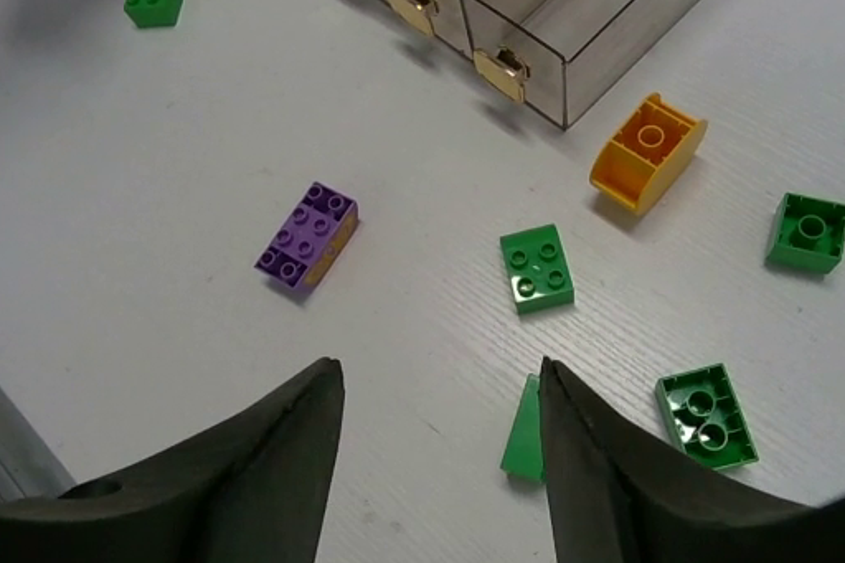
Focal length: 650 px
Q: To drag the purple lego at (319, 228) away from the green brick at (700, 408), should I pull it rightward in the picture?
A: No
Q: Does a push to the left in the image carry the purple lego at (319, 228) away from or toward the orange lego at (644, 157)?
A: Away from
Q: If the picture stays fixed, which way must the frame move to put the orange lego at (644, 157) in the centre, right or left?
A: Right
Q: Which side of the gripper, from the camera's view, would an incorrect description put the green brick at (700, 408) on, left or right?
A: Left
